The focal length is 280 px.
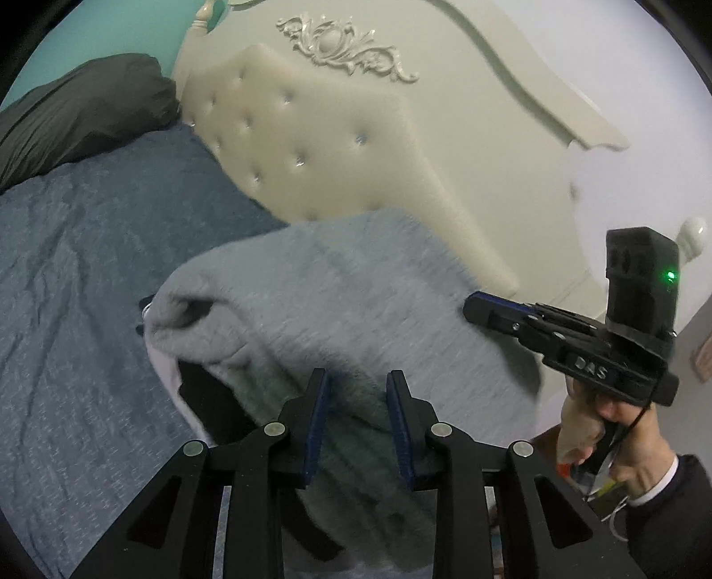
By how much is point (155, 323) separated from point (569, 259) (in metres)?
0.493

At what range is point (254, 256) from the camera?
6.85 inches

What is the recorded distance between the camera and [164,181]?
0.484 metres

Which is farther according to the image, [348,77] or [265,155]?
[265,155]

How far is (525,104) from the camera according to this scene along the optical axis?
267 mm

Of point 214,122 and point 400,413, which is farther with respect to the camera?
point 214,122

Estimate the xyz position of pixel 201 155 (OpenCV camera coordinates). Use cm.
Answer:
(-41.4, -36.5, 58.7)

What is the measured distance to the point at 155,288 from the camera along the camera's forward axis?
0.344 meters

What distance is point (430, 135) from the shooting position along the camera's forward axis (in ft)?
1.195

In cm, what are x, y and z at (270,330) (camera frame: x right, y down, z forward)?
(-4.5, 2.1, 13.7)

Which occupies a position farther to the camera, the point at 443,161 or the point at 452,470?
the point at 443,161

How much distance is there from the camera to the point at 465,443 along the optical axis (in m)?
0.068

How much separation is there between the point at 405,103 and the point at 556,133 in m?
0.237

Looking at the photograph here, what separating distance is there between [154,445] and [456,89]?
624mm

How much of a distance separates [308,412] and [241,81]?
0.725 metres

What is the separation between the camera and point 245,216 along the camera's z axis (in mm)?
529

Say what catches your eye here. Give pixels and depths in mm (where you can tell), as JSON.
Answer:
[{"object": "blue bed", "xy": [89, 267]}, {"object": "cream tufted headboard", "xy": [311, 155], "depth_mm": 468}, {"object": "grey fleece garment", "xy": [356, 289], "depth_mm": 180}]

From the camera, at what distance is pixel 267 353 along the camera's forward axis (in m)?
0.136
